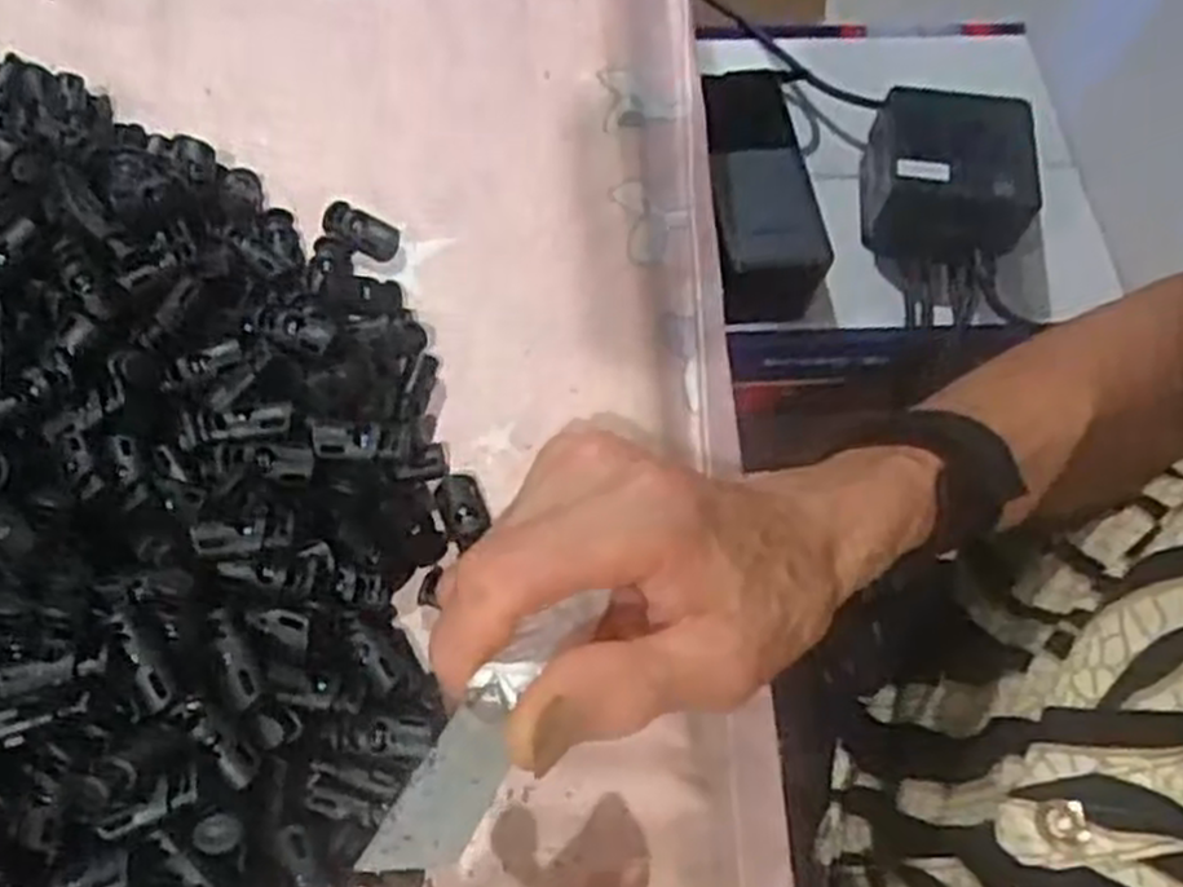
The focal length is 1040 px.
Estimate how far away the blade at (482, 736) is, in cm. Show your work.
Opposite edges: (573, 598), (400, 873)
Actual size ~ 7.5 cm
Apparent size = sqrt((573 - 400)**2 + (873 - 598)**2) = 325 px
Depth = focal length * actual size / apparent size = 1040 * 7.5 / 325 = 24.0 cm
